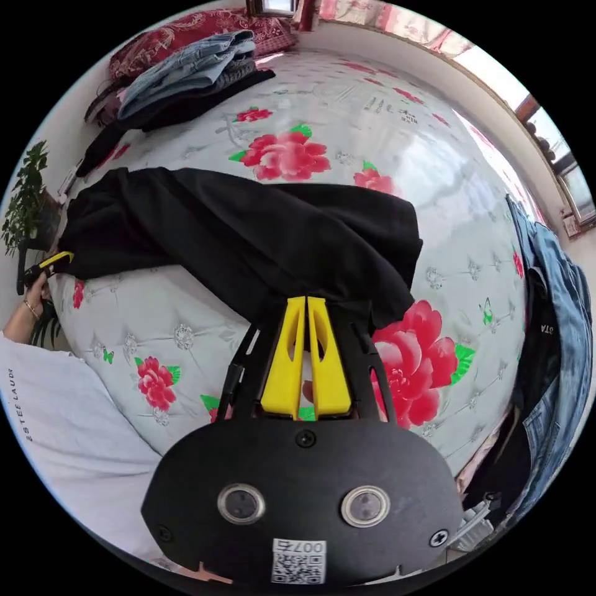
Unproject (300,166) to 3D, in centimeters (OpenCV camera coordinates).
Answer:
(0.3, -21.1, 21.7)

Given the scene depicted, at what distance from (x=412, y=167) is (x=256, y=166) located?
284mm

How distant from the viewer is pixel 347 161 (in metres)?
0.221

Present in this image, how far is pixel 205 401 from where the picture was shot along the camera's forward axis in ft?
0.612

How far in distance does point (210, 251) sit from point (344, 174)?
0.730 feet

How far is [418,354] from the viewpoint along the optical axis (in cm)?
19.3

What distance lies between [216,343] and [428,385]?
0.942 ft

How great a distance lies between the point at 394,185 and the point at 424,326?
0.222 metres

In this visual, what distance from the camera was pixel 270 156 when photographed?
219mm

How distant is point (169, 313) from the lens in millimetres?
195

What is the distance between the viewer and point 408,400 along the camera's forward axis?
18.6cm

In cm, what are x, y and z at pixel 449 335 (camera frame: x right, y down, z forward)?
(21.9, 4.5, 19.6)

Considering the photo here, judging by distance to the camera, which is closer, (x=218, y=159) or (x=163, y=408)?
(x=163, y=408)

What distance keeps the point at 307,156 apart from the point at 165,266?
0.272m

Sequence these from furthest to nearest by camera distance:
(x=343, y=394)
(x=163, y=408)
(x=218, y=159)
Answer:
1. (x=218, y=159)
2. (x=163, y=408)
3. (x=343, y=394)

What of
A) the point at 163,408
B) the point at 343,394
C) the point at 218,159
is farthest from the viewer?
the point at 218,159

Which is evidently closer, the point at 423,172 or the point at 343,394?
the point at 343,394

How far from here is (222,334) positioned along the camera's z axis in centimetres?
19.4

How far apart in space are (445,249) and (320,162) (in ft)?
0.784

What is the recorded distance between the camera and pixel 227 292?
0.191 m

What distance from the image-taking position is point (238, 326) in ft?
0.640

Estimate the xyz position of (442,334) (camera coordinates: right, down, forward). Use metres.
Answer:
(0.204, 0.042, 0.196)
